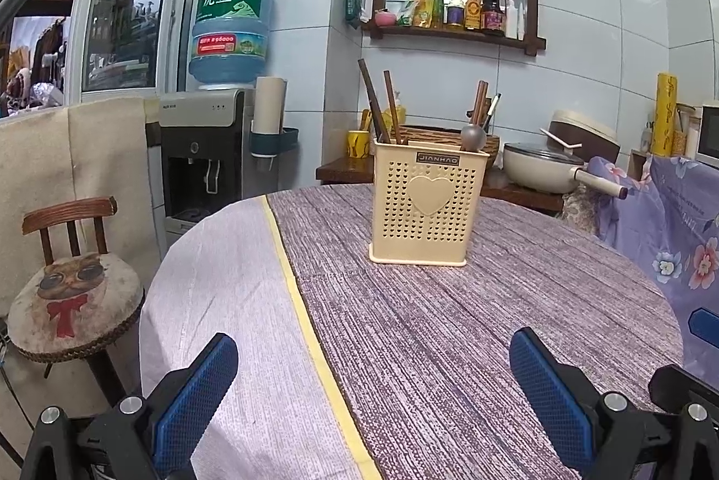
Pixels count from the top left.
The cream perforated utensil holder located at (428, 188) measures 13.2 cm across.
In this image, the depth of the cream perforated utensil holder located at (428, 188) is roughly 40.5 cm.
